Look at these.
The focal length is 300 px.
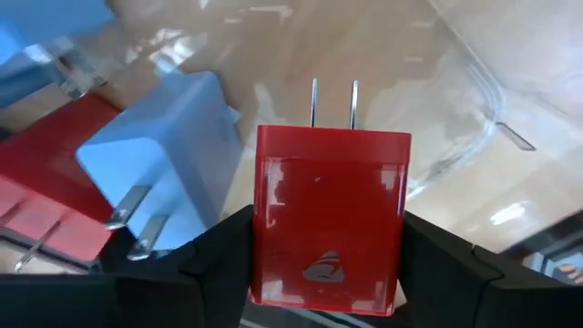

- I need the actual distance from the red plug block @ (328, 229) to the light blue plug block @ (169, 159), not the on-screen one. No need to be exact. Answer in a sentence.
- I'd say 50 millimetres.
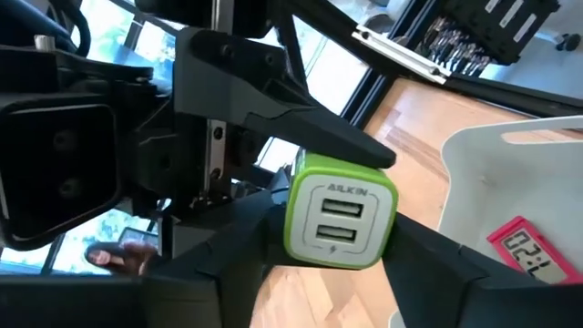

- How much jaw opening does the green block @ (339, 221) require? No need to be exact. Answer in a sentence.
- It measures about 32 millimetres.
